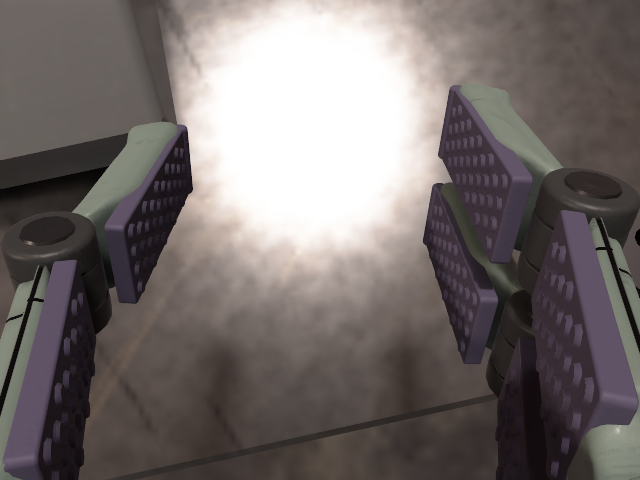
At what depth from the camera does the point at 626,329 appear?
6.2 cm

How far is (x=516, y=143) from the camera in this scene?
102mm

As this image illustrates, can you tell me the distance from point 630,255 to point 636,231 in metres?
0.02

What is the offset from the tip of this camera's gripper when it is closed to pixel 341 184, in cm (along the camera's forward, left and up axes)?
(12.5, -1.2, 1.5)

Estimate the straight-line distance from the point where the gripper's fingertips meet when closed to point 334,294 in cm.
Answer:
12.1

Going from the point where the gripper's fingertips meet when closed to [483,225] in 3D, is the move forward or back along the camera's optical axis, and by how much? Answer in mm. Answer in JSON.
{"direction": "back", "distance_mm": 25}

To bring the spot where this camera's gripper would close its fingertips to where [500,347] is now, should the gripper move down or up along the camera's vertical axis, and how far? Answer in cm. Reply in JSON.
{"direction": "down", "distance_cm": 3.1}

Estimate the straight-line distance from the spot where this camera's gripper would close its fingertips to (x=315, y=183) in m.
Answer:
0.13

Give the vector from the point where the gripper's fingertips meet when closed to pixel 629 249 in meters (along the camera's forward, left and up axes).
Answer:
(0.096, -0.127, -0.015)

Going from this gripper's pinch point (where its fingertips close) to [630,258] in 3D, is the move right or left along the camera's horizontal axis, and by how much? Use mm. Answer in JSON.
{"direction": "right", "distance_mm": 127}

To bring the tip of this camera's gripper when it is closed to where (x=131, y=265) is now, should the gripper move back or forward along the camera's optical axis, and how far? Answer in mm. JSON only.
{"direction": "back", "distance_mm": 26}

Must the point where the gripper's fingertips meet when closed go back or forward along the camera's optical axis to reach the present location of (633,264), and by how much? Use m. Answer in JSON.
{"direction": "forward", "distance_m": 0.095}

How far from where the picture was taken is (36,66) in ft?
0.67

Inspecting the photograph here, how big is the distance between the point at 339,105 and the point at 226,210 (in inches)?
2.84

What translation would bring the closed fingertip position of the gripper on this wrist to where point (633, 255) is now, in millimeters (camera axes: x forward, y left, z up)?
(95, -128, -17)

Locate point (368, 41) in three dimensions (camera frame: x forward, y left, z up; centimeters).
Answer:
(26.9, -2.3, 9.5)

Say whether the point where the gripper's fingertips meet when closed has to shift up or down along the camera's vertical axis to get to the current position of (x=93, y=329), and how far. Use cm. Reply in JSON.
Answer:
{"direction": "down", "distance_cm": 2.6}

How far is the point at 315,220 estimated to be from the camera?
9.90 inches

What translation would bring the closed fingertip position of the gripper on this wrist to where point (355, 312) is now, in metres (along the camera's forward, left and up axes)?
(0.114, -0.017, -0.042)
